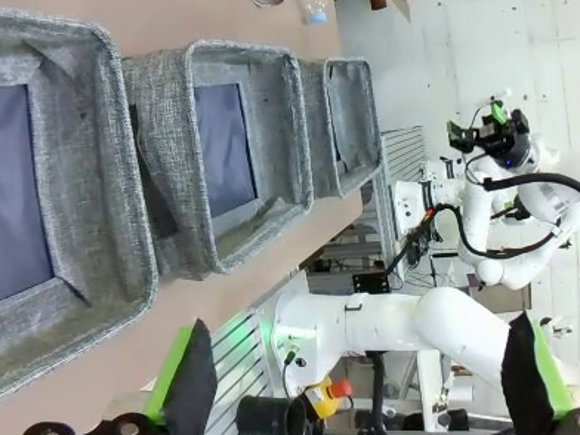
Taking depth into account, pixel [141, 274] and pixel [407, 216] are 179.8 cm apart.
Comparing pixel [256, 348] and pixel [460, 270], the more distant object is pixel [460, 270].
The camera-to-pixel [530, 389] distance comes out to 11.3 cm.
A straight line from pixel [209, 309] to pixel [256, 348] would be 39.9 cm long.
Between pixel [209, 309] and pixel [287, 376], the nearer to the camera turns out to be pixel [209, 309].
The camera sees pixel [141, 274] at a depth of 40.8 cm.
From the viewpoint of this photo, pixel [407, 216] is 210.8 cm away.
